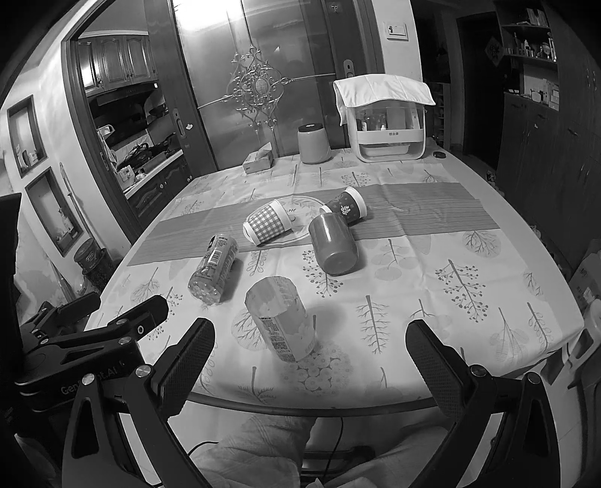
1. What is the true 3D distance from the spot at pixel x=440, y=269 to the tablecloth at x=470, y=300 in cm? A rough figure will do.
8 cm
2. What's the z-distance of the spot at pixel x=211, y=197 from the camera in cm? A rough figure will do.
75 cm
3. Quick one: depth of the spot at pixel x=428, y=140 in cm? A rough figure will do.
85 cm
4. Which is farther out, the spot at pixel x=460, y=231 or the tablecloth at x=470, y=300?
the spot at pixel x=460, y=231
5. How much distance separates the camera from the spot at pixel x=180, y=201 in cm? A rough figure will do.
81 cm
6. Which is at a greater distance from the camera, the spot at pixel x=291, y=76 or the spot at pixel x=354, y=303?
the spot at pixel x=291, y=76
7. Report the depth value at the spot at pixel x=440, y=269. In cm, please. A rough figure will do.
36 cm
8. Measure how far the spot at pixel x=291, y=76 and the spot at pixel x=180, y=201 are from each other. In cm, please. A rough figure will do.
69 cm
